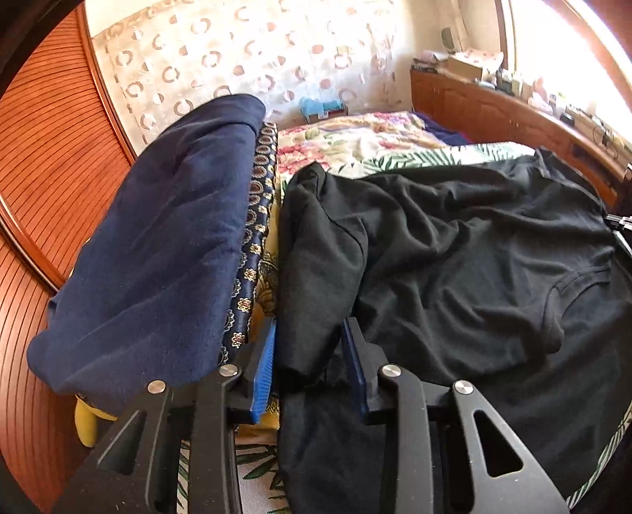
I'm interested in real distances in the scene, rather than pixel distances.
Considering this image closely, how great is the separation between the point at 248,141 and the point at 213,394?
0.19m

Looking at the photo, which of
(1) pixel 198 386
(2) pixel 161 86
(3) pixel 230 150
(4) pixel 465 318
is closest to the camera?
(1) pixel 198 386

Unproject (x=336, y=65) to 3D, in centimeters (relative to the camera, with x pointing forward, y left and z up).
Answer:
(135.4, -20.1, 149.2)

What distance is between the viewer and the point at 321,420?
12.2 centimetres

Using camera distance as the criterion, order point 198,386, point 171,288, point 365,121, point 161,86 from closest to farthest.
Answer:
point 198,386 → point 171,288 → point 365,121 → point 161,86

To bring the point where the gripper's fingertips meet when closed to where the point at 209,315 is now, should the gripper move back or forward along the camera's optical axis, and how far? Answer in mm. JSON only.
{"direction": "back", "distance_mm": 23}

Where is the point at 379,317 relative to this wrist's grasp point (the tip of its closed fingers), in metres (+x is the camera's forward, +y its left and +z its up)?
(0.018, -0.045, 0.002)

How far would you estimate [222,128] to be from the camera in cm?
17.8

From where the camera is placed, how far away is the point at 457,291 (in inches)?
6.10

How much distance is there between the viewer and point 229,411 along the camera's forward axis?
6.3 centimetres

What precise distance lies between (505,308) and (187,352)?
0.20 m

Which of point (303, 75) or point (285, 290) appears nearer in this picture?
point (285, 290)

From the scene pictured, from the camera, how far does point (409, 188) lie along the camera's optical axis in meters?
0.22

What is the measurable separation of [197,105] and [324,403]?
196.7cm

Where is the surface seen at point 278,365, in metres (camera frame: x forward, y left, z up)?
(0.105, 0.014, -0.046)

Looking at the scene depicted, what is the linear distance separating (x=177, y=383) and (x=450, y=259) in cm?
19.9

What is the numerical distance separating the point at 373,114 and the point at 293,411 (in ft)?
4.50

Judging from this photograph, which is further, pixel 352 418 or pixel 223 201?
pixel 223 201

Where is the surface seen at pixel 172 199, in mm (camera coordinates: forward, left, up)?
(148, 97, 47)

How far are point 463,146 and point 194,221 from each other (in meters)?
0.38

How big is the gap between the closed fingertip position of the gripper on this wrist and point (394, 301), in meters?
0.06

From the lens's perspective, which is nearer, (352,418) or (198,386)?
(198,386)

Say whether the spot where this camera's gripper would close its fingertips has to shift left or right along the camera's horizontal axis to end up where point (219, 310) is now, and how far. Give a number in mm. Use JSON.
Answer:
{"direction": "left", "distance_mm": 44}

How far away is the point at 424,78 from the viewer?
132.0 cm

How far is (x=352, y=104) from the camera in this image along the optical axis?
1.59 m

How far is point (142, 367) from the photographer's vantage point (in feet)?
0.27

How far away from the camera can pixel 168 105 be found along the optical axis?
4.281ft
